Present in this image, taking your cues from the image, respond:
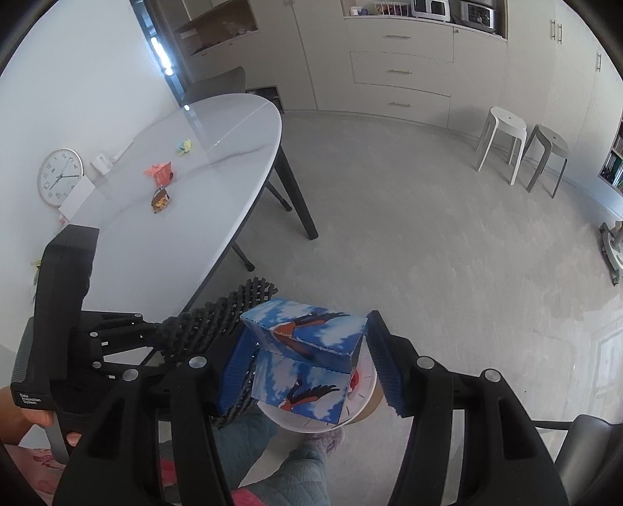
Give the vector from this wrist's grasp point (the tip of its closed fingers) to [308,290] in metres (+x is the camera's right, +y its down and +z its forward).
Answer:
(-0.012, 0.117, 0.963)

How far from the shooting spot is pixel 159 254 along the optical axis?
348mm

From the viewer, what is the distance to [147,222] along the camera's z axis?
1.341 ft

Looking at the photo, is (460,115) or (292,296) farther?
(460,115)

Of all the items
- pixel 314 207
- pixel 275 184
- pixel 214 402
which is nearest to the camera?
pixel 214 402

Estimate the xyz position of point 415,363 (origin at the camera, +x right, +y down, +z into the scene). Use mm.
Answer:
(36, 37, 72)

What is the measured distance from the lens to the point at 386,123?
173.1 cm

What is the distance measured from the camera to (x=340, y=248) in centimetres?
117.6

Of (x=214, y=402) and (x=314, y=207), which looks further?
(x=314, y=207)

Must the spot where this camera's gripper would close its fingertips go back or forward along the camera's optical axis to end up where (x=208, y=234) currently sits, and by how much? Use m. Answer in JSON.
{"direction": "forward", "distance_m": 0.213}

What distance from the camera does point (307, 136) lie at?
1.810 meters

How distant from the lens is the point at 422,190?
1281mm

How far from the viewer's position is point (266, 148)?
44.0 cm

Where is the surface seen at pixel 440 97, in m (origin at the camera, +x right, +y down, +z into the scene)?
(0.990, -1.215, 1.332)

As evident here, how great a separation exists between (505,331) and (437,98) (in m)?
1.659

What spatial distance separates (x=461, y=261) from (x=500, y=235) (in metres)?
0.348

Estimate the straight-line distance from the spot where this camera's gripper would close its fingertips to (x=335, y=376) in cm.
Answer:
4.1

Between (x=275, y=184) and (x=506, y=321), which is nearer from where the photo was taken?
(x=506, y=321)

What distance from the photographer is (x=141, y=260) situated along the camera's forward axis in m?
0.353

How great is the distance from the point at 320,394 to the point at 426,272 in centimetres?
106.9

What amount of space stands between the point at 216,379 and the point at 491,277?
1247 mm

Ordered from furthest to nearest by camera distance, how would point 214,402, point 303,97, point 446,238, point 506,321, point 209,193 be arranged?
point 303,97 > point 446,238 > point 506,321 > point 209,193 > point 214,402

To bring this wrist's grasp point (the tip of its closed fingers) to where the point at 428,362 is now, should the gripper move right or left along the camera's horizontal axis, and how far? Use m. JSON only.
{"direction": "right", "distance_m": 0.040}

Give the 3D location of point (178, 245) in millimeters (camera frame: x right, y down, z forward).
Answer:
(-213, -19, 347)

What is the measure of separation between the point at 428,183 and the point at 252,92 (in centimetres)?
204.6

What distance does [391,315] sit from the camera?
3.123ft

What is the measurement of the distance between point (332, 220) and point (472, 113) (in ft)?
4.736
